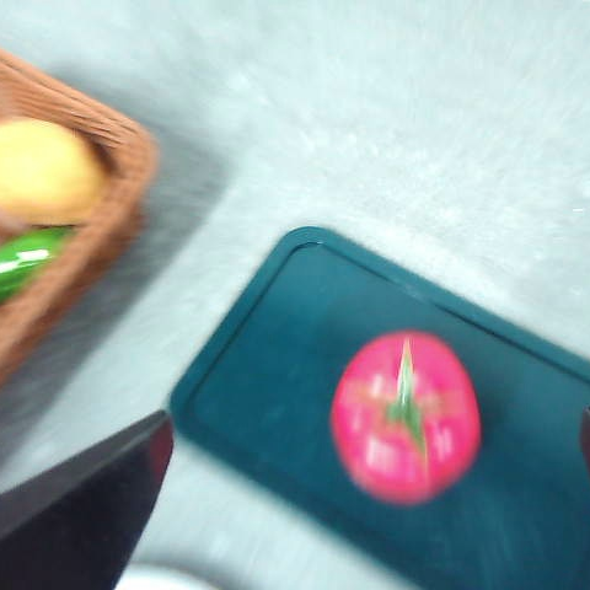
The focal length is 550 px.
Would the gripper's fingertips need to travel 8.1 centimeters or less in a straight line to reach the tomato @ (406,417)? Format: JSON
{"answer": false}
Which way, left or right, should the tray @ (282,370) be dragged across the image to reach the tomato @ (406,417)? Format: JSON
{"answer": "right"}
